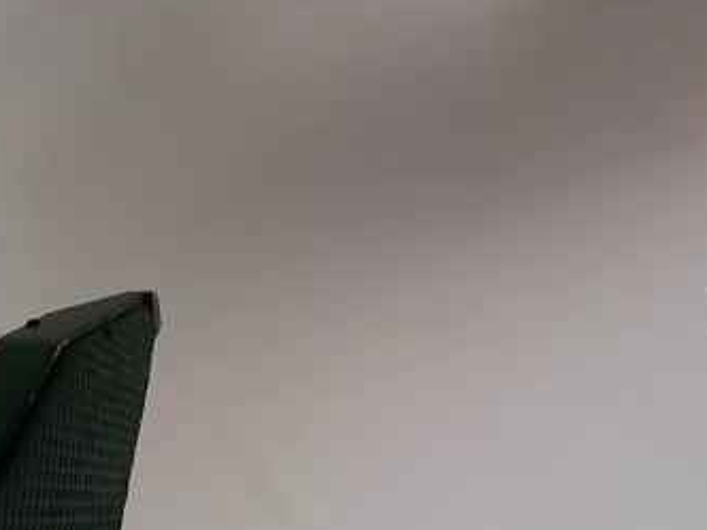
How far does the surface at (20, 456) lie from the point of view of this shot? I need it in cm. 6.4 centimetres
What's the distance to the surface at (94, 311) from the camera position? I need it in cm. 9.0 centimetres
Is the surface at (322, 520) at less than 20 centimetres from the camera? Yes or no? no
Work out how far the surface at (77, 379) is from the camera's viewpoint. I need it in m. 0.077 metres
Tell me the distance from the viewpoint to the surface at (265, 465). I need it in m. 0.372 metres
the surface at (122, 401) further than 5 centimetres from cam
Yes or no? yes
